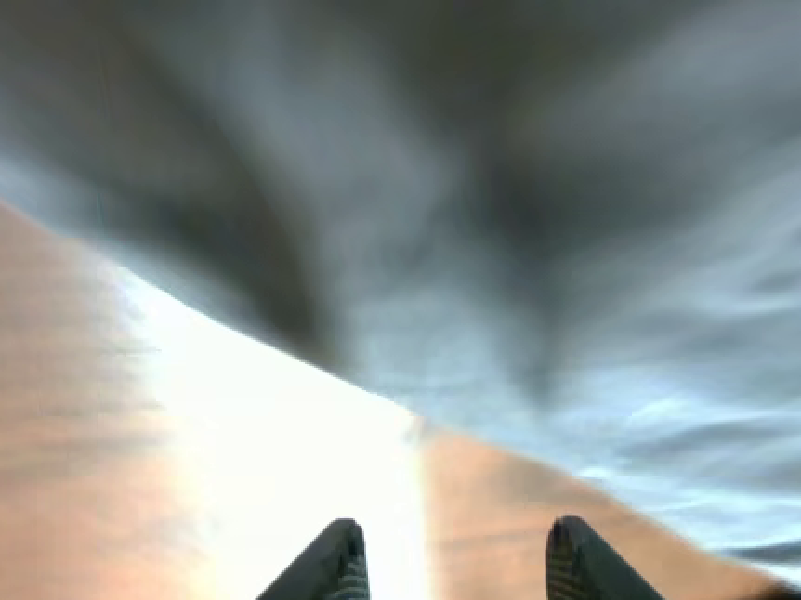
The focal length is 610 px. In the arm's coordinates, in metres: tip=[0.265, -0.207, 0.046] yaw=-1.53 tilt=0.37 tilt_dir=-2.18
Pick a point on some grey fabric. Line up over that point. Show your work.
Grey fabric: at (645, 229)
Spot straight below the gripper: (377, 322)
Offset right in the picture ≈ 0.066 m
Offset up in the picture ≈ 0.016 m
Picture right, in the arm's axes = (cos(yaw), sin(yaw)) = (cos(-1.53), sin(-1.53)) = (0.041, -0.999)
Picture up, in the arm's axes = (-sin(yaw), cos(yaw)) = (0.999, 0.041)
Move = offset right * picture right + offset up * picture up = 0.066 * (0.041, -0.999) + 0.016 * (0.999, 0.041) = (0.019, -0.065) m
New position = tip + move = (0.265, -0.207) + (0.019, -0.065) = (0.284, -0.272) m
Length of the move = sqrt(0.019^2 + (-0.065)^2) = 0.068 m
Already lined up (within 0.02 m)? 0.068 >= 0.02, so no
